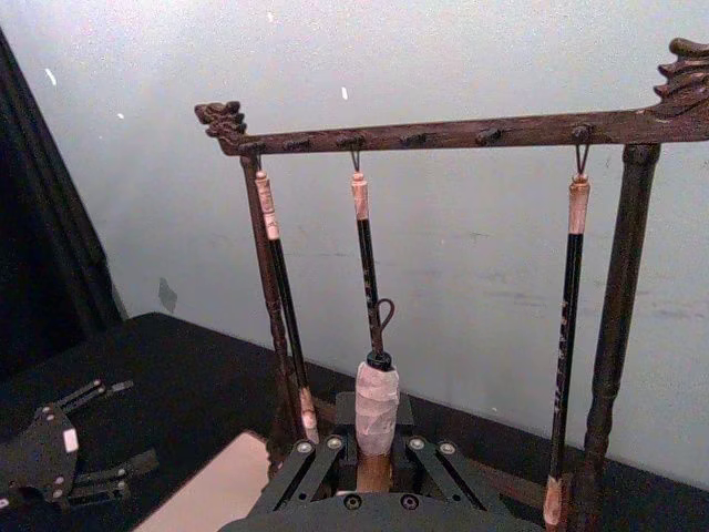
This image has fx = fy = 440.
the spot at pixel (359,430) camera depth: 13.8 centimetres
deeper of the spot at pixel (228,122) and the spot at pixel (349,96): The spot at pixel (349,96)
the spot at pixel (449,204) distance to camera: 41.9 centimetres
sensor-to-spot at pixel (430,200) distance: 42.9 centimetres
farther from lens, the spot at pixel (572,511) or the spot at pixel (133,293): The spot at pixel (133,293)
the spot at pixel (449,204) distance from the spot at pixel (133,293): 74.1 centimetres
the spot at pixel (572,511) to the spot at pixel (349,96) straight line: 38.5 centimetres
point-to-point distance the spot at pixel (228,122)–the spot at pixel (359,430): 25.8 centimetres
